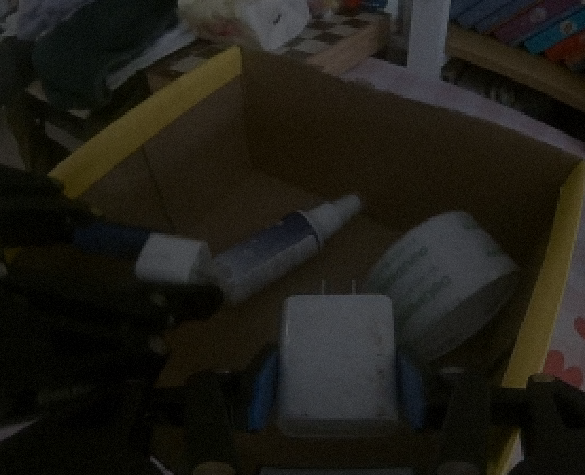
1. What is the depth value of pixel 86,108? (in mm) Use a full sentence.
The distance between the camera and pixel 86,108 comes out to 428 millimeters.
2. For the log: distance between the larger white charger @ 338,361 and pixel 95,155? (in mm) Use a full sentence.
The direct distance between the larger white charger @ 338,361 and pixel 95,155 works out to 172 millimeters.
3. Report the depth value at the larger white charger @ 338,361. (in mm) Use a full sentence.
The larger white charger @ 338,361 sits 125 millimeters from the camera.
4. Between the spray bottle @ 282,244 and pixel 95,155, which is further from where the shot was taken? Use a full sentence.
Seen from the camera, of pixel 95,155 and the spray bottle @ 282,244 the further one is the spray bottle @ 282,244.
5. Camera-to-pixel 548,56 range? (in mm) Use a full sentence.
The estimated depth of pixel 548,56 from the camera is 408 millimeters.
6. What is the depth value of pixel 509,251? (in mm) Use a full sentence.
Measured from the camera, pixel 509,251 is 239 millimeters away.
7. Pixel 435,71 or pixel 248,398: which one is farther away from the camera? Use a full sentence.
Between pixel 435,71 and pixel 248,398, the one lying at greater depth is pixel 435,71.
